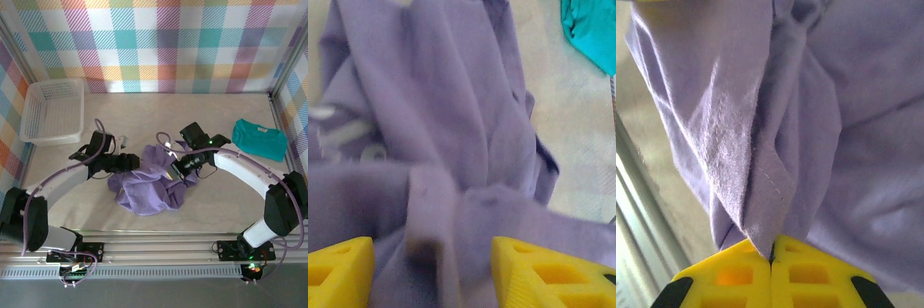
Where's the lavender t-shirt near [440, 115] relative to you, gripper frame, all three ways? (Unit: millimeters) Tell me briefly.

Estimate: 7 millimeters right, 17 millimeters up and 110 millimeters forward.

